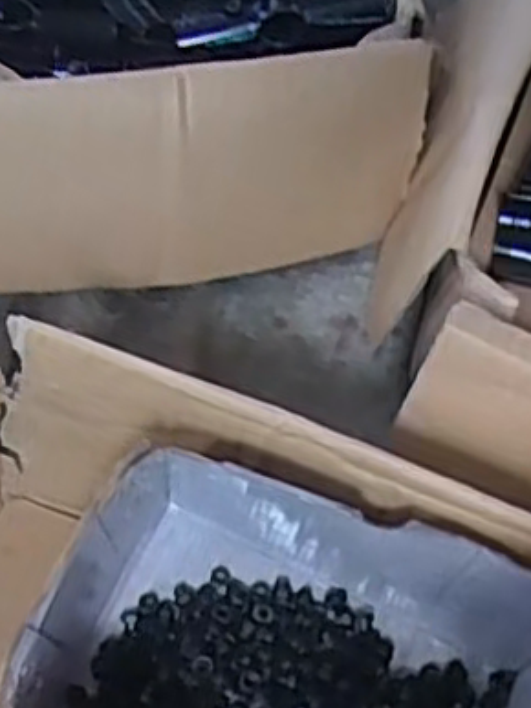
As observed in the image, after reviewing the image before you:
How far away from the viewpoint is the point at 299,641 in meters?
0.532

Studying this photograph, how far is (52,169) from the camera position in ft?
2.092

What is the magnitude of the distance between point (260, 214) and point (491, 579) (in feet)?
0.965

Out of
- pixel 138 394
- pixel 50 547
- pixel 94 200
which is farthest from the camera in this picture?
pixel 94 200

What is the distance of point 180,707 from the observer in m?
0.505

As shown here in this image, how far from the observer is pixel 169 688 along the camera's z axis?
511 mm

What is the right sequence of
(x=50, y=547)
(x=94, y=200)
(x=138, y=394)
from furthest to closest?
(x=94, y=200), (x=50, y=547), (x=138, y=394)

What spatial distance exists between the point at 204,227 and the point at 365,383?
137 mm

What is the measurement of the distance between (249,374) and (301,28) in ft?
0.711

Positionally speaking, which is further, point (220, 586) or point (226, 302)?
point (226, 302)

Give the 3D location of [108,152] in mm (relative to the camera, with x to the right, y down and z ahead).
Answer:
(-91, -117, 639)

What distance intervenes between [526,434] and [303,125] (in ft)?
0.774

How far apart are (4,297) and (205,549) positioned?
220 millimetres

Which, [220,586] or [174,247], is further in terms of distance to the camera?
[174,247]

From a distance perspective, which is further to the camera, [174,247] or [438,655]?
[174,247]

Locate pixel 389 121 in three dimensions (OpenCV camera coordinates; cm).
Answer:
(7.3, -13.9, 67.2)

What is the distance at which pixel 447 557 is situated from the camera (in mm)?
480

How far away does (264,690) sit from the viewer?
51.3cm

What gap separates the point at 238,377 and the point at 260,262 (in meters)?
0.090

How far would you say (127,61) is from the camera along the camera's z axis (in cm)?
66.3

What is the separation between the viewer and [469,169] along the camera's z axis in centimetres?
61.4

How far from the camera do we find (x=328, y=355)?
68.2 centimetres

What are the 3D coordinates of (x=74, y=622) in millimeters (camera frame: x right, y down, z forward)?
(-95, 133, 541)
